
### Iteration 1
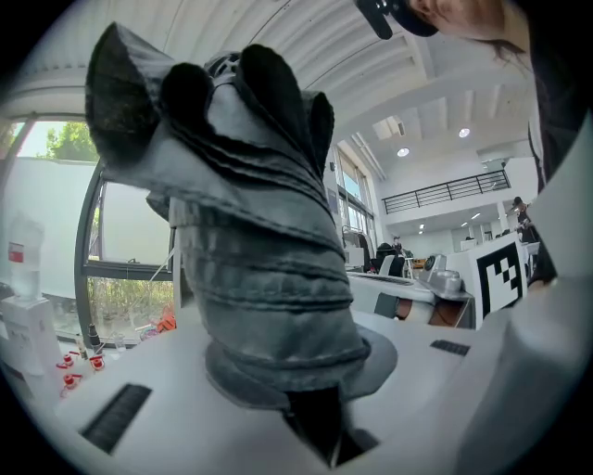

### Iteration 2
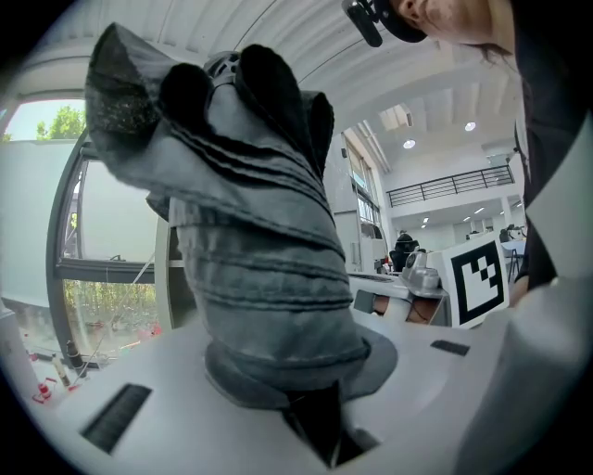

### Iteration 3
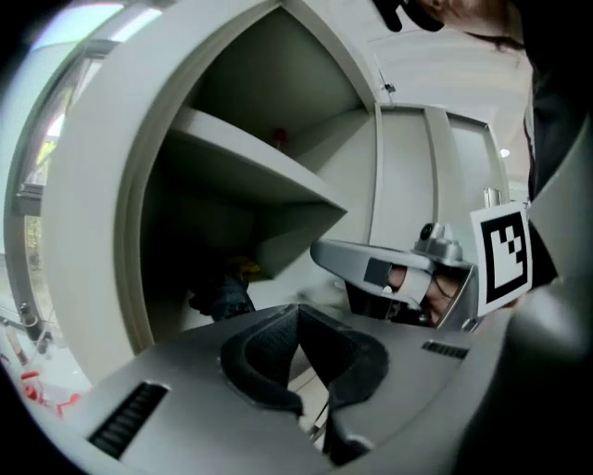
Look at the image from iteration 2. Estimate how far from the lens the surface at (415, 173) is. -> ~4.58 meters
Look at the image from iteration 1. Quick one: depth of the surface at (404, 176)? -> ~4.97 meters
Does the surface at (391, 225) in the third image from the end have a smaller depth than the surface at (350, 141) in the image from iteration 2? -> No
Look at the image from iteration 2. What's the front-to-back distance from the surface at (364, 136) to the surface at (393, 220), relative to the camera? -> ~1.74 meters
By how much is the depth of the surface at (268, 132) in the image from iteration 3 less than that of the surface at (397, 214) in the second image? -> 4.94 meters
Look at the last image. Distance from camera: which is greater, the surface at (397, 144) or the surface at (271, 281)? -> The surface at (271, 281)
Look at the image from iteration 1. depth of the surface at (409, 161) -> ~4.69 meters
